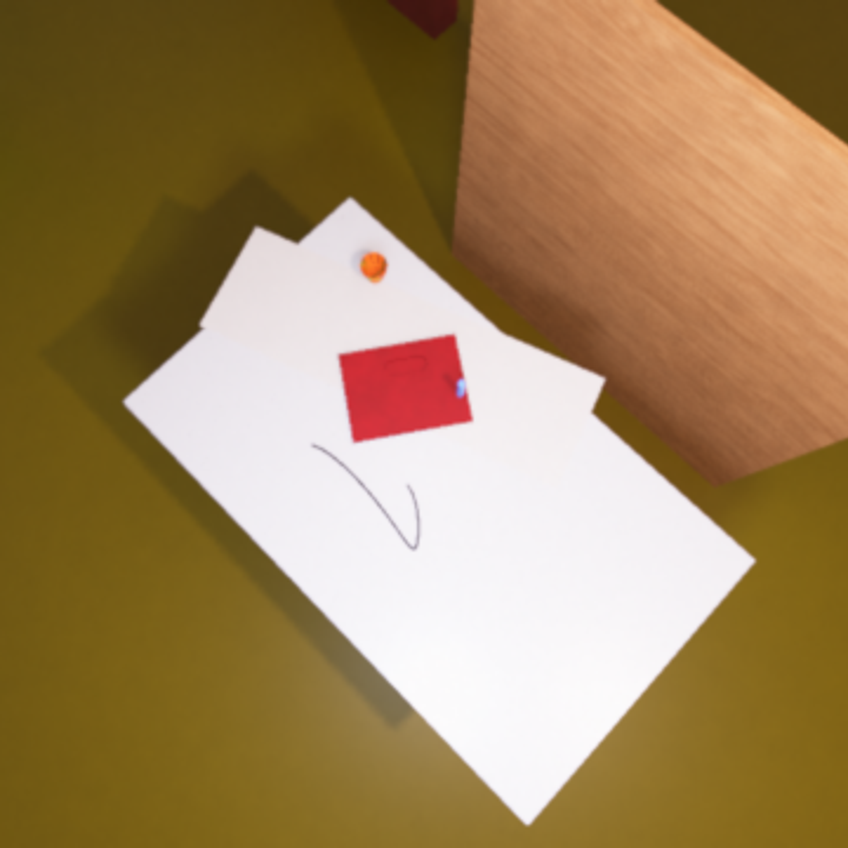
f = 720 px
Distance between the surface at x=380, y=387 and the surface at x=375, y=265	23 centimeters
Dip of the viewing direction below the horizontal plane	76 degrees
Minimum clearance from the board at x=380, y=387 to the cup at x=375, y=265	12 centimeters
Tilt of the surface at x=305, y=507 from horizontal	0 degrees
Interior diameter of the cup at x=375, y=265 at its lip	5 centimeters
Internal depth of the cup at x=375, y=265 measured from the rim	3 centimeters
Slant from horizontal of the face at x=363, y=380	0 degrees
